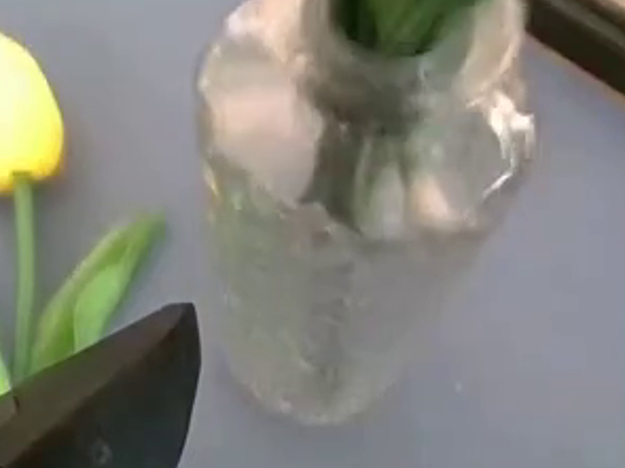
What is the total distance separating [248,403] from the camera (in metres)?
0.206

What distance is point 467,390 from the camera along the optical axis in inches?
8.42

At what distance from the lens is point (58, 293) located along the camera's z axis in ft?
0.648

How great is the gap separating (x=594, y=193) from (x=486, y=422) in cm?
10.0

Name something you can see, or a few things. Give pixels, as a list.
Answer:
- clear vase [359,229]

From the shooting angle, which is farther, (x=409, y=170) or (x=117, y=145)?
(x=117, y=145)

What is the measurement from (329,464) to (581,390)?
0.085 metres

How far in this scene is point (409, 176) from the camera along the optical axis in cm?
11.8

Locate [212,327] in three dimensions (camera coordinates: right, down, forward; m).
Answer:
(-0.030, 0.029, 0.216)

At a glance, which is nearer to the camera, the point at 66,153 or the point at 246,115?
the point at 246,115

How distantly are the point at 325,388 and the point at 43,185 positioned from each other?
11.9 cm

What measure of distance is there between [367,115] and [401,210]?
0.060ft

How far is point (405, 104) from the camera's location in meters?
0.109

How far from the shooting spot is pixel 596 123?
0.881 feet

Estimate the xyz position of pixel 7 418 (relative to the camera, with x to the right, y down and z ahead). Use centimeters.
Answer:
(-3.0, 1.8, 7.1)

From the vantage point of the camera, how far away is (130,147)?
0.798 ft

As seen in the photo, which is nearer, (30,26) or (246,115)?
(246,115)

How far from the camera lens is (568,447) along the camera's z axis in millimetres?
208
